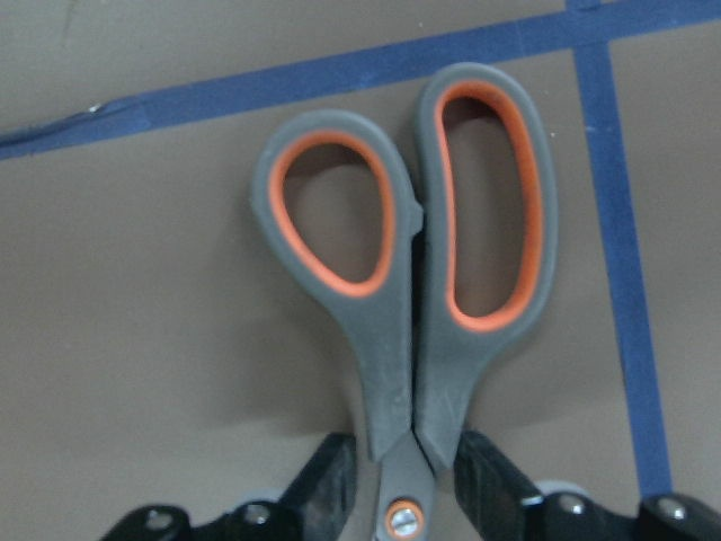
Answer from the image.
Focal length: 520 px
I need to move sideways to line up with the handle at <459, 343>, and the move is 1.3 cm to the right.
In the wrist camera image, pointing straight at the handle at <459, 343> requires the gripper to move up.
